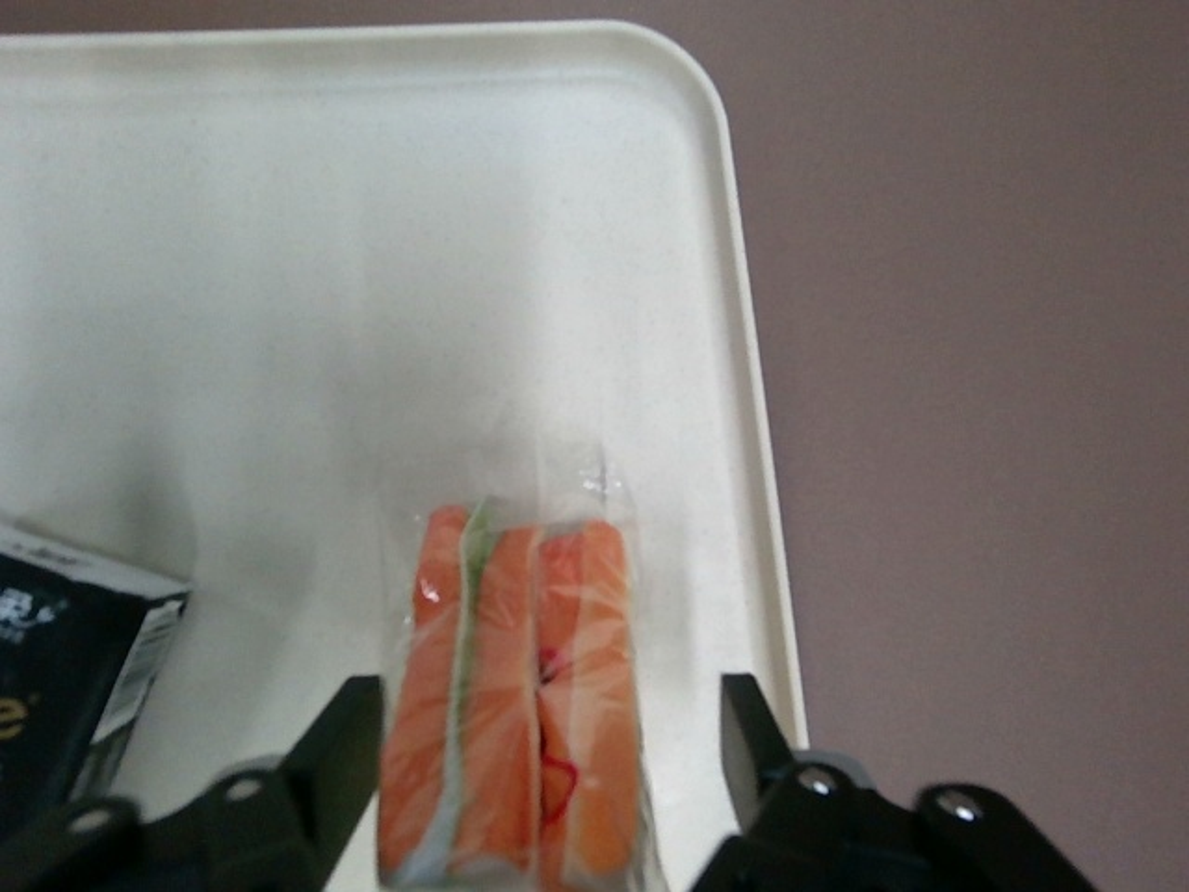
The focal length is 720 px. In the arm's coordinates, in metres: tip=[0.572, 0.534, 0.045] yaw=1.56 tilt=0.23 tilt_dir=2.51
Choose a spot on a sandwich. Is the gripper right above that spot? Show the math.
Sandwich: pixel (511, 651)
Where the gripper would land: (557, 692)
Error right in the picture ≈ -0.009 m
Error up in the picture ≈ 0.013 m
Picture right, in the arm's axes = (cos(yaw), sin(yaw)) = (cos(1.56), sin(1.56)) = (0.011, 1.000)
Picture up, in the arm's axes = (-sin(yaw), cos(yaw)) = (-1.000, 0.011)
Move = error right · picture right + error up · picture up = -0.009 · (0.011, 1.000) + 0.013 · (-1.000, 0.011) = (-0.013, -0.009) m
New position = tip + move = (0.572, 0.534) + (-0.013, -0.009) = (0.559, 0.525) m
Length of the move = √((-0.013)² + (-0.009)²) = 0.016 m
Lined up (within 0.02 m)? 0.016 < 0.02, so yes
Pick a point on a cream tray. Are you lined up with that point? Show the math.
Cream tray: pixel (374, 223)
Where the gripper would land: (557, 692)
Error right in the picture ≈ -0.048 m
Error up in the picture ≈ 0.122 m
Picture right, in the arm's axes = (cos(yaw), sin(yaw)) = (cos(1.56), sin(1.56)) = (0.011, 1.000)
Picture up, in the arm's axes = (-sin(yaw), cos(yaw)) = (-1.000, 0.011)
Move = error right · picture right + error up · picture up = -0.048 · (0.011, 1.000) + 0.122 · (-1.000, 0.011) = (-0.123, -0.047) m
New position = tip + move = (0.572, 0.534) + (-0.123, -0.047) = (0.449, 0.487) m
Length of the move = √((-0.123)² + (-0.047)²) = 0.132 m
Lined up (within 0.02 m)? 0.132 ≥ 0.02, so no
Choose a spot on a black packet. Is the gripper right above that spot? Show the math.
Black packet: pixel (75, 651)
Where the gripper would land: (557, 692)
Error right in the picture ≈ -0.108 m
Error up in the picture ≈ 0.010 m
Picture right, in the arm's axes = (cos(yaw), sin(yaw)) = (cos(1.56), sin(1.56)) = (0.011, 1.000)
Picture up, in the arm's axes = (-sin(yaw), cos(yaw)) = (-1.000, 0.011)
Move = error right · picture right + error up · picture up = -0.108 · (0.011, 1.000) + 0.010 · (-1.000, 0.011) = (-0.011, -0.108) m
New position = tip + move = (0.572, 0.534) + (-0.011, -0.108) = (0.561, 0.426) m
Length of the move = √((-0.011)² + (-0.108)²) = 0.109 m
Lined up (within 0.02 m)? 0.109 ≥ 0.02, so no
